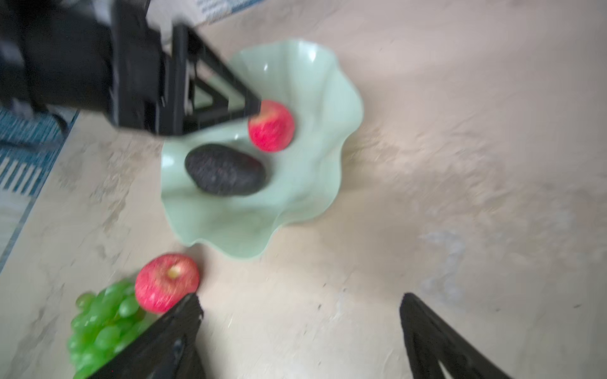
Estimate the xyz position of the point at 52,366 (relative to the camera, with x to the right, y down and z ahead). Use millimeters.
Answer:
(-345, 234, 296)

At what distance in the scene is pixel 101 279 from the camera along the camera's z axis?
1.041 feet

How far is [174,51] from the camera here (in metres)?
0.13

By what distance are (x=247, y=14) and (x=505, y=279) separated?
0.52m

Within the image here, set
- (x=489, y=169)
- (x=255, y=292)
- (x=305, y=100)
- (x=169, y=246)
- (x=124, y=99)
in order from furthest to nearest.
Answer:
(x=169, y=246), (x=305, y=100), (x=255, y=292), (x=489, y=169), (x=124, y=99)

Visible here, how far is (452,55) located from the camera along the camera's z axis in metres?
0.23

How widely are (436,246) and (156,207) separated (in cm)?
36.4

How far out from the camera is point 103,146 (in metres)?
0.45

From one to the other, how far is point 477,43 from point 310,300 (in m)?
0.30

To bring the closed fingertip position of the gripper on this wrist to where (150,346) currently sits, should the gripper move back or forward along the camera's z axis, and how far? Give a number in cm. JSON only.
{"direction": "back", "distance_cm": 2.9}

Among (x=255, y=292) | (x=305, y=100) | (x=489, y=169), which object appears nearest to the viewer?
(x=489, y=169)

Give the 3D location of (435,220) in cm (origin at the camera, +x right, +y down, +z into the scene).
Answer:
(11.6, 2.7, 18.4)

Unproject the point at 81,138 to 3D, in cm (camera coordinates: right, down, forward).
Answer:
(-52.0, -10.8, 50.7)

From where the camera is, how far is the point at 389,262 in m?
0.19

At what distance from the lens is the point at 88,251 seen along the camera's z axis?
1.152 feet

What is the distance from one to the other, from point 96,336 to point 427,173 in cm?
35.8

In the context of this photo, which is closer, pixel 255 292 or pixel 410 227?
pixel 410 227

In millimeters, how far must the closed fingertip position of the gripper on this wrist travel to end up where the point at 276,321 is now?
133

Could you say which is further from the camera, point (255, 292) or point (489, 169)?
point (255, 292)

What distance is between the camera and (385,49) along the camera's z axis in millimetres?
264

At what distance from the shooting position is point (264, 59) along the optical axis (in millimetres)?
253

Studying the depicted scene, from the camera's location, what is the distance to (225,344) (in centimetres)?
21.6

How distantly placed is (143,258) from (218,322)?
157 millimetres

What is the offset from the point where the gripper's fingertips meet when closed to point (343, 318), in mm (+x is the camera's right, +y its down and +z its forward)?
(39, 56, 91)

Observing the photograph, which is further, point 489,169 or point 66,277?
point 66,277

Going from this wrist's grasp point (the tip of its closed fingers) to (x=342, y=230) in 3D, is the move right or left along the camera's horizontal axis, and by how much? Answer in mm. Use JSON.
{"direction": "right", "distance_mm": 43}

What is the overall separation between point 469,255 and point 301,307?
147 mm
